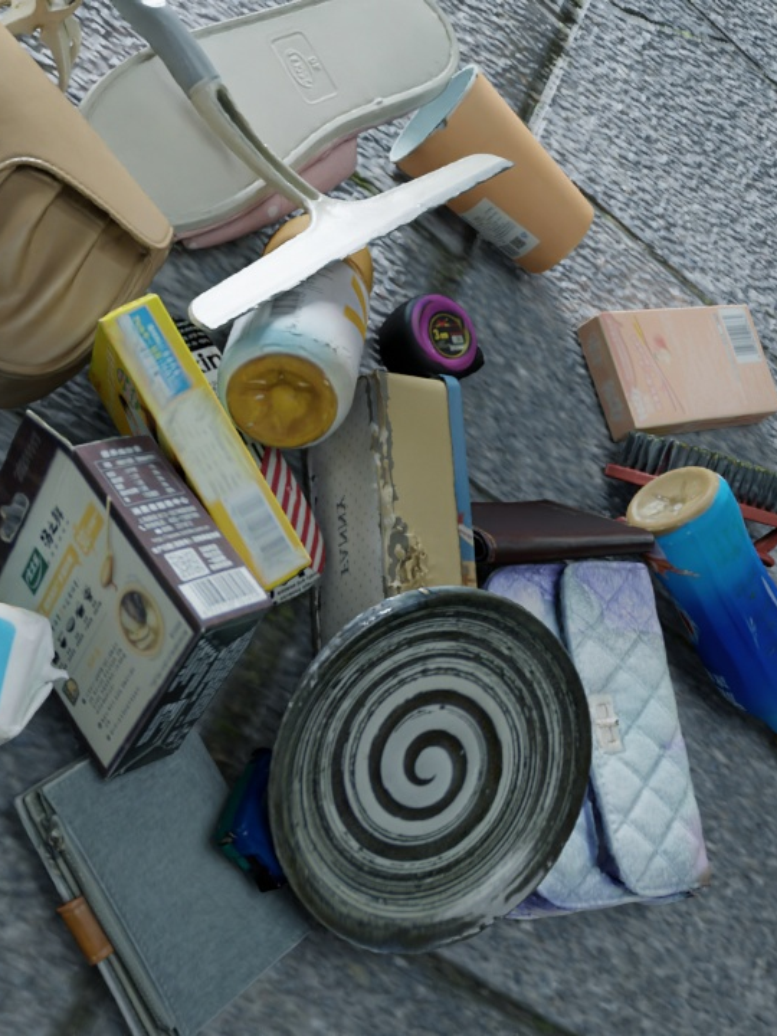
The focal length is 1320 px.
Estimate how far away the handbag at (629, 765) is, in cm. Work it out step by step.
Edge pixels: (584, 561), (611, 907)
Real size ~ 19.4 cm
Size in pixels = sqrt((611 - 584)**2 + (907 - 561)**2) = 347 px
Distance = focal length * real size / size in pixels = 1320 * 19.4 / 347 = 73.8 cm
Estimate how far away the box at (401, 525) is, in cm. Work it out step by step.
Edge pixels: (456, 382), (318, 647)
Real size ~ 15.9 cm
Size in pixels = sqrt((456 - 318)**2 + (647 - 382)**2) = 299 px
Distance = focal length * real size / size in pixels = 1320 * 15.9 / 299 = 70.2 cm
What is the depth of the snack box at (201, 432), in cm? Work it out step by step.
Edge pixels: (106, 313), (287, 597)
Real size ~ 15.6 cm
Size in pixels = sqrt((287 - 106)**2 + (597 - 313)**2) = 337 px
Distance = focal length * real size / size in pixels = 1320 * 15.6 / 337 = 61.1 cm
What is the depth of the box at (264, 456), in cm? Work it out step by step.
Edge pixels: (184, 319), (284, 603)
Real size ~ 15.5 cm
Size in pixels = sqrt((284 - 184)**2 + (603 - 319)**2) = 301 px
Distance = focal length * real size / size in pixels = 1320 * 15.5 / 301 = 68.0 cm
